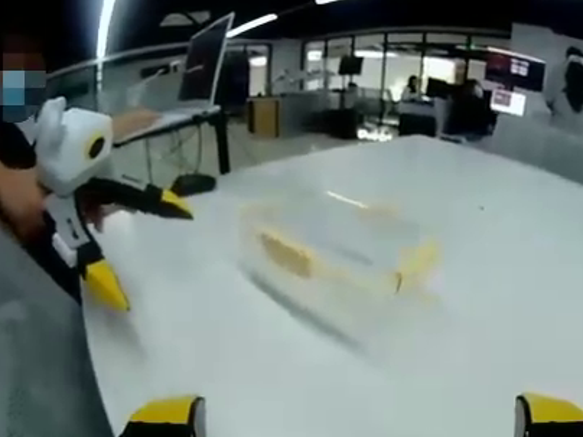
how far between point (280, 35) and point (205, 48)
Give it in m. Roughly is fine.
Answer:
5.4
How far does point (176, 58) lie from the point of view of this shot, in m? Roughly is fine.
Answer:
4.8
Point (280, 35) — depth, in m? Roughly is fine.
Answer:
5.2
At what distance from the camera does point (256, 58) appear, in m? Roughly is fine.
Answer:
5.1
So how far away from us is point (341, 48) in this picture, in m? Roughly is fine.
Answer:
5.1
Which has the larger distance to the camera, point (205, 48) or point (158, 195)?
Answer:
point (205, 48)
